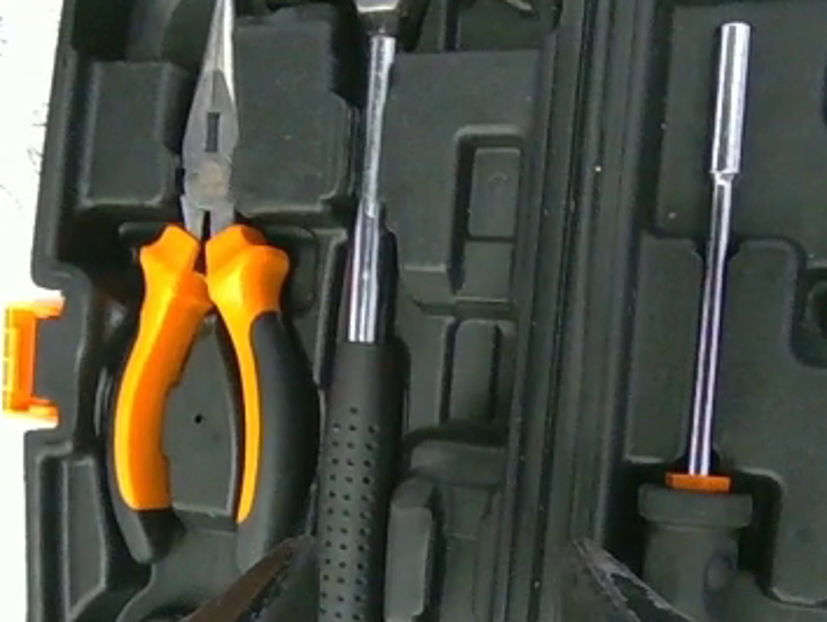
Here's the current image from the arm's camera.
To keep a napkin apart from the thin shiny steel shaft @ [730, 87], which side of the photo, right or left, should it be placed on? left
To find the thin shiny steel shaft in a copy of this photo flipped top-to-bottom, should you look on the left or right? right
